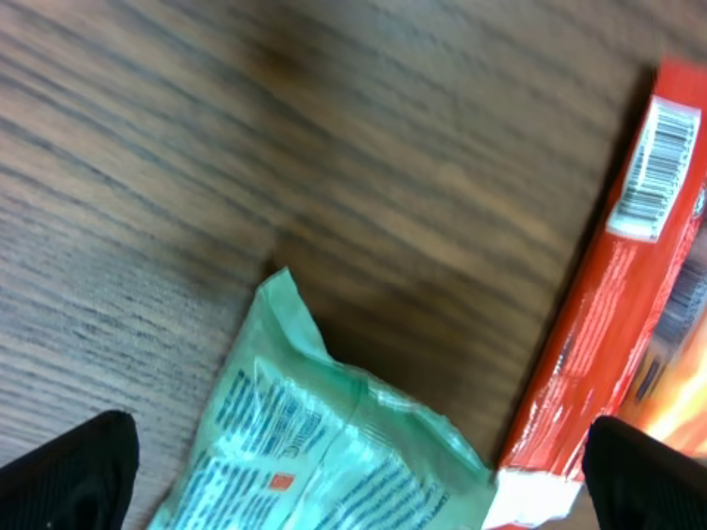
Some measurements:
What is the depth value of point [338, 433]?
Depth: 112 millimeters.
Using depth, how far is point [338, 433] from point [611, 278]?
The distance is about 83 millimeters.
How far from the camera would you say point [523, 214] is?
The camera is 127 millimeters from point [523, 214].
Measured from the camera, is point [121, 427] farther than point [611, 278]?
no
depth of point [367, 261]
It's roughly 126 millimeters from the lens.
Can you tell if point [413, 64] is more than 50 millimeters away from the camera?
yes
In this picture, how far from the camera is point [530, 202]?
About 126 millimeters from the camera.
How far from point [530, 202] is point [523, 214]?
Best guess: 4 millimeters.
